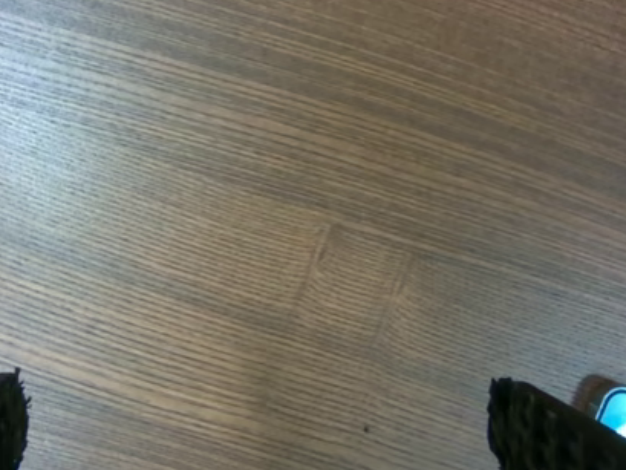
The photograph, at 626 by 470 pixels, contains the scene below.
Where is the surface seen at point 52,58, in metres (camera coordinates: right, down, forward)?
(-0.105, -0.071, 0.190)

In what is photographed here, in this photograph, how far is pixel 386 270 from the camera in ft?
0.699

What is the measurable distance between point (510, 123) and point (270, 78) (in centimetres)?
10.4

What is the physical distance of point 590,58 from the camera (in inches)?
8.73

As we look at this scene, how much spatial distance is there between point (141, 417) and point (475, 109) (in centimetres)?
19.0

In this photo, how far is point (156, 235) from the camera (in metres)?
0.199

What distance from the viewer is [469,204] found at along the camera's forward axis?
217 millimetres

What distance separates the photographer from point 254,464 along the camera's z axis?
0.208m

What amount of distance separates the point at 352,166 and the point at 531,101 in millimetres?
82

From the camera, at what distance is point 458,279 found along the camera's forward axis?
21.7 cm

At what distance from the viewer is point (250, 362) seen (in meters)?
0.206

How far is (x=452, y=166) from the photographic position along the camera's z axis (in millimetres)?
215

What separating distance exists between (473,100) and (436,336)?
3.98 inches

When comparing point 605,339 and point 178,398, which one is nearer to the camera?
point 178,398

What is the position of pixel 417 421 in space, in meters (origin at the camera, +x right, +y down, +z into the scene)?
(0.044, 0.080, 0.217)

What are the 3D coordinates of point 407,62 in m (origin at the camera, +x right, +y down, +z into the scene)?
(0.039, -0.072, 0.211)

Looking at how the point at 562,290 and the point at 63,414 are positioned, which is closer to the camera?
the point at 63,414

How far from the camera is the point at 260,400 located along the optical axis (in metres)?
0.207

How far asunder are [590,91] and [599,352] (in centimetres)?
11.3

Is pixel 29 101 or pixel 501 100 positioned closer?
pixel 29 101

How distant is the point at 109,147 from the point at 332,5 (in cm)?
10.9
